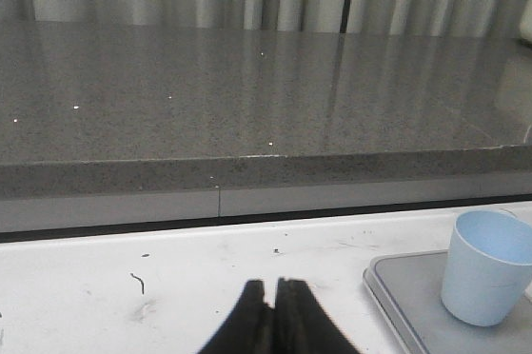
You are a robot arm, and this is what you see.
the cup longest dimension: 10.1 cm.
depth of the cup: 38.7 cm.
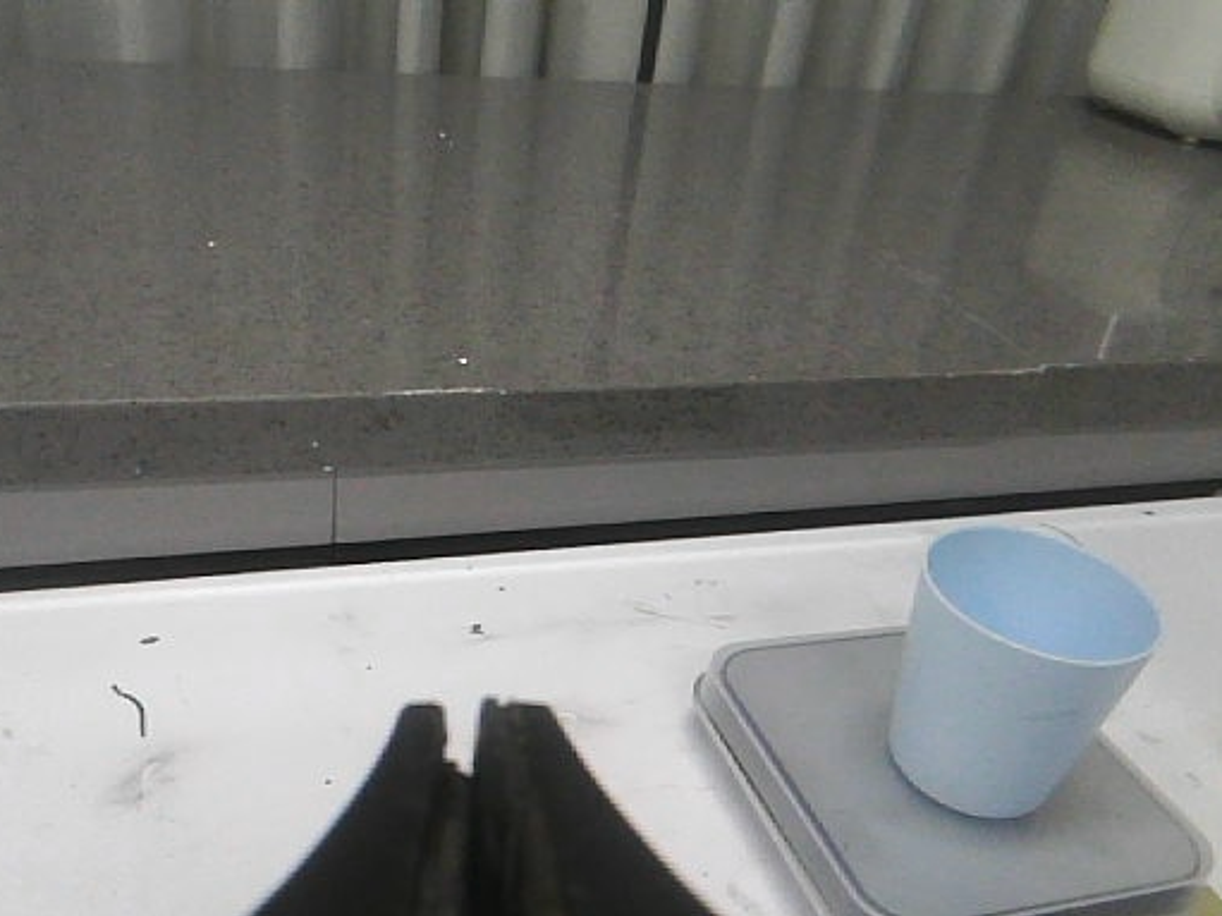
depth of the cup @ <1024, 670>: 36.8 cm.
